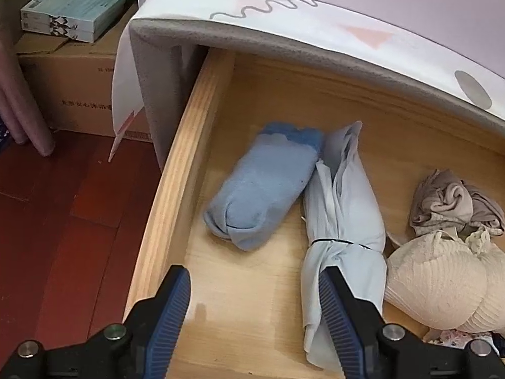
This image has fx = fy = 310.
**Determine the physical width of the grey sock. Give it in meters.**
0.047

